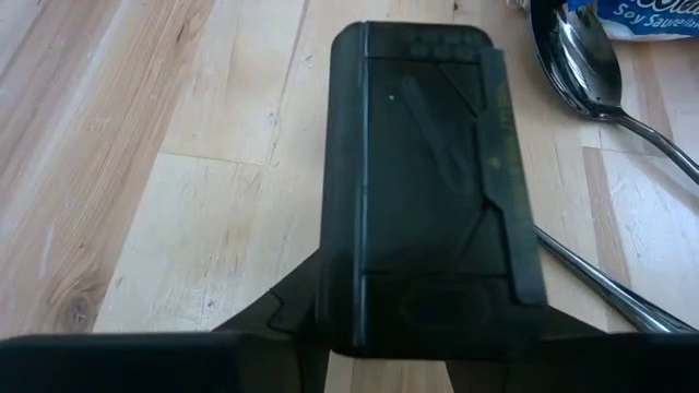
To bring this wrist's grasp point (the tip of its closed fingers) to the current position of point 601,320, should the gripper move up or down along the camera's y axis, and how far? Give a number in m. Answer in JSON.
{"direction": "down", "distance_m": 0.025}

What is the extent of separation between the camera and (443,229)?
0.164 ft

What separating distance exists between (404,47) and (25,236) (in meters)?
0.148

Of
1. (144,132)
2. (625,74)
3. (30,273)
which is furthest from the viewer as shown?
(625,74)

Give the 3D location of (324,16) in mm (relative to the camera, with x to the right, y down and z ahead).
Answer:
(-13, -91, 175)

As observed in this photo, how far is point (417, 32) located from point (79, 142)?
14.6cm

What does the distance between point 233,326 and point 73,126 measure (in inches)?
5.41

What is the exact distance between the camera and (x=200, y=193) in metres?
0.136

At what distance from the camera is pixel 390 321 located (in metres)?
0.045

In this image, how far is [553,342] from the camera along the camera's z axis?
0.050m

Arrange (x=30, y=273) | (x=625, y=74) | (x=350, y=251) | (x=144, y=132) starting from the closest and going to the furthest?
(x=350, y=251), (x=30, y=273), (x=144, y=132), (x=625, y=74)

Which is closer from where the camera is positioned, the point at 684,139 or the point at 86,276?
the point at 86,276

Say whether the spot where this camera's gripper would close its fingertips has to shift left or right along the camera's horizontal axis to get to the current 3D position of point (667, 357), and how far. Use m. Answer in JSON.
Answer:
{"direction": "right", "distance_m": 0.022}

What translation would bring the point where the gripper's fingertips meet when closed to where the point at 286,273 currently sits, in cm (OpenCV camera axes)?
(-3.3, 0.7, 1.8)

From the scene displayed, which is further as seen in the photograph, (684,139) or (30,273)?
(684,139)

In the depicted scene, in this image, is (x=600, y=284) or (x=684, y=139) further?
(x=684, y=139)

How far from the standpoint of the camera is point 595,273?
0.431 ft

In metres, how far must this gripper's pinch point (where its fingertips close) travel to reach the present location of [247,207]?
0.059

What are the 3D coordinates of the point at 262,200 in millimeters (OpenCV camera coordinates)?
(-34, 0, 137)

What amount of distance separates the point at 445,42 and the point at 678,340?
52 millimetres

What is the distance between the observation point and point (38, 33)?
0.160 m

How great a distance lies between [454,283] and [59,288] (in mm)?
137

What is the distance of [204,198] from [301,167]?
1.54 inches

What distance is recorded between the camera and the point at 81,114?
0.146 metres

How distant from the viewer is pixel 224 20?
17.0 cm

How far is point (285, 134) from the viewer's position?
0.148m

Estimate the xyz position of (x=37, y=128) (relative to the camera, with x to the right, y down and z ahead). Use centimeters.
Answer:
(-12.8, -2.9, 14.3)
